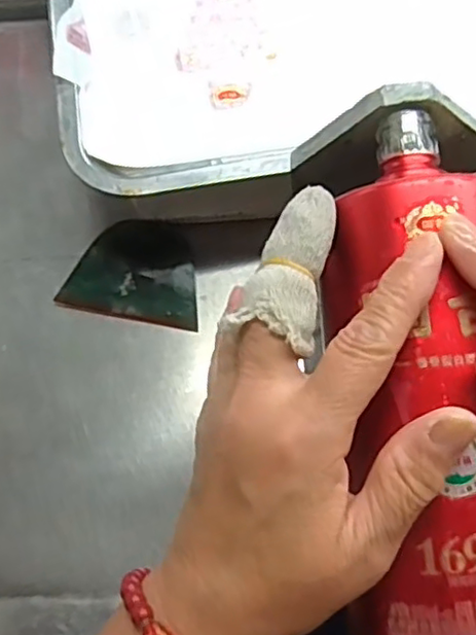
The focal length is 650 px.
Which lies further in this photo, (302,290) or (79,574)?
(79,574)

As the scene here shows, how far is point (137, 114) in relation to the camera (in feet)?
1.218

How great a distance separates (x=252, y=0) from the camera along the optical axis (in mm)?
405

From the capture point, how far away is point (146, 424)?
36.5 centimetres

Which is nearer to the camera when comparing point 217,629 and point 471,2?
point 217,629

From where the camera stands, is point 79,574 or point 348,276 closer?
point 348,276

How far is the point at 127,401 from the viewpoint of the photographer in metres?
0.373

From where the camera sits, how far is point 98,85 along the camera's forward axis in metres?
0.374

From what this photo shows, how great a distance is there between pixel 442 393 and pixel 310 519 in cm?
6.4

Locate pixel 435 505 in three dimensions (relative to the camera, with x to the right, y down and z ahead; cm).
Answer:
(6.9, 6.6, 21.9)

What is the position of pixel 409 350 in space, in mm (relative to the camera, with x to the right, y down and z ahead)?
(61, 12, 228)

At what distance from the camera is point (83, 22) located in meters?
0.391

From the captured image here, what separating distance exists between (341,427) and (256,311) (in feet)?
0.164

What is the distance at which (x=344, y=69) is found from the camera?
385mm

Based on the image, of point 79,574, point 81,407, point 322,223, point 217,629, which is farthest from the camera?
point 81,407

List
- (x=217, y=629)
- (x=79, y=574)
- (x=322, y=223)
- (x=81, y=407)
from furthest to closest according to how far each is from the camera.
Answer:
(x=81, y=407) > (x=79, y=574) > (x=322, y=223) > (x=217, y=629)

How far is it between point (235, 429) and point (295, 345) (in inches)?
1.38

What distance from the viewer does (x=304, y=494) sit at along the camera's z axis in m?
0.204

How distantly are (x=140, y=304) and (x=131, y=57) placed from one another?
5.47 inches

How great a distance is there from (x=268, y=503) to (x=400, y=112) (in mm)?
172

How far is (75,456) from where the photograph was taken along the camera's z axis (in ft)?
1.200

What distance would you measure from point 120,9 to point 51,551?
0.307 m

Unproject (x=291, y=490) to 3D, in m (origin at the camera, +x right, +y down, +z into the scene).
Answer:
(0.017, 0.056, 0.205)
